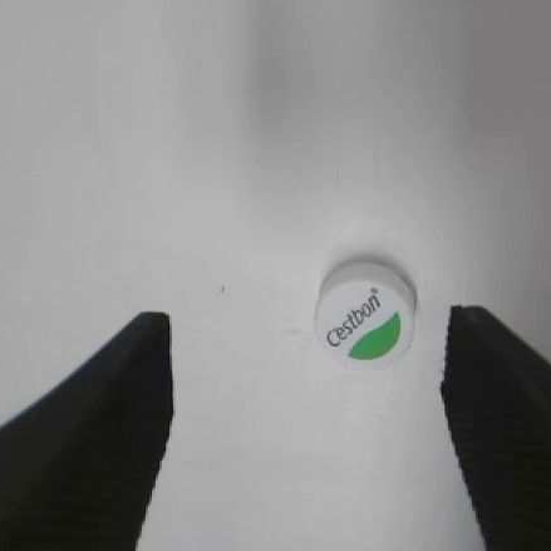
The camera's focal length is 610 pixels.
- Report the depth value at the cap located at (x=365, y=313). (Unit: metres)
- Looks like 0.187 metres.
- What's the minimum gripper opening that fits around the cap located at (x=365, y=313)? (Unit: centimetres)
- roughly 3.0 centimetres
